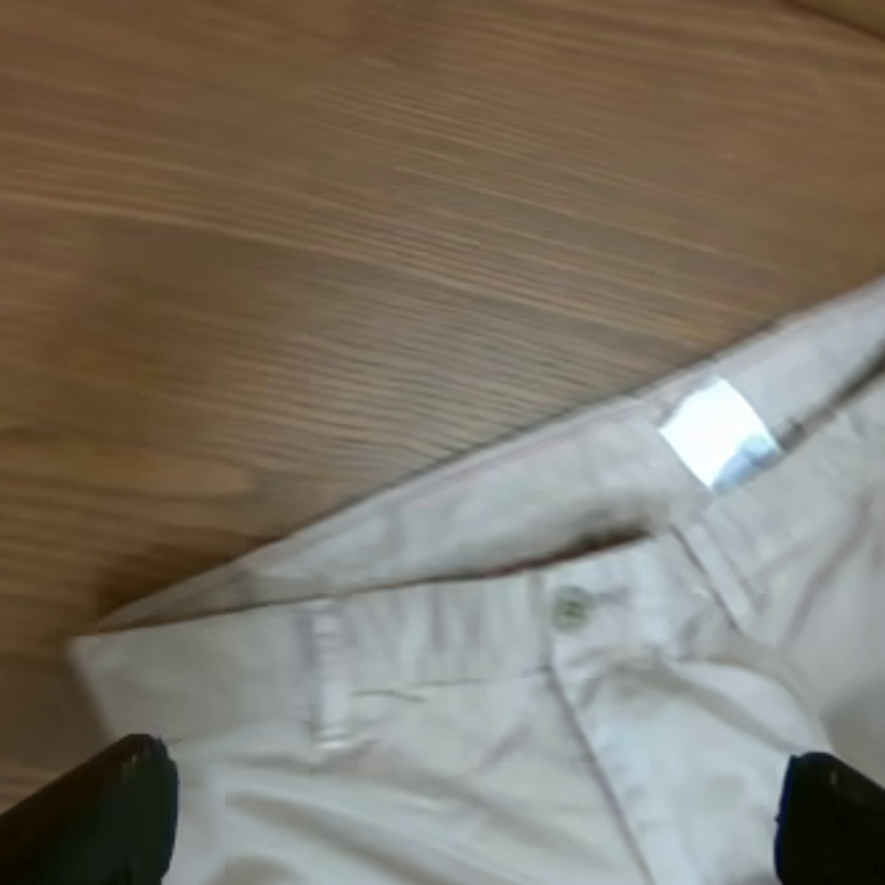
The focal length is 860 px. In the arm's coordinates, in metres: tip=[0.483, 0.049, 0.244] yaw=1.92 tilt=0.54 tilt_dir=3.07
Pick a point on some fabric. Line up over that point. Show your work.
Fabric: pixel (488, 692)
Going straight down, the gripper lands at: (327, 583)
Offset right in the image: about 0.063 m
Offset up in the image: about -0.042 m
Image right, in the arm's axes = (cos(yaw), sin(yaw)) = (cos(1.92), sin(1.92)) = (-0.342, 0.940)
Image up, in the arm's axes = (-sin(yaw), cos(yaw)) = (-0.940, -0.342)
Move = offset right * image right + offset up * image up = 0.063 * (-0.342, 0.940) + (-0.042) * (-0.940, -0.342) = (0.018, 0.074) m
Target = tip + move = (0.483, 0.049) + (0.018, 0.074) = (0.501, 0.123) m
Distance to move = sqrt(0.018^2 + 0.074^2) = 0.076 m
Lined up before moving (within 0.02 m)? 0.076 >= 0.02, so no
